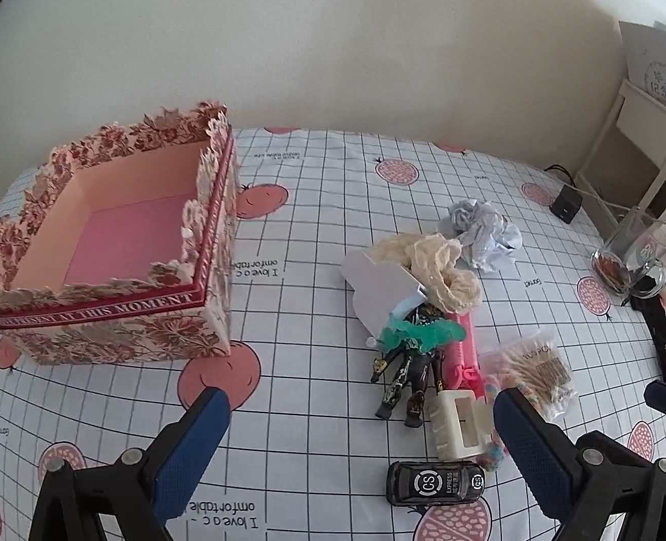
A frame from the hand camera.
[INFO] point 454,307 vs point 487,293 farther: Point 487,293
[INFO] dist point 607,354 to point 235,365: 0.404 m
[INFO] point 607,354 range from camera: 0.255 m
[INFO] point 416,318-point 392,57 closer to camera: Point 416,318
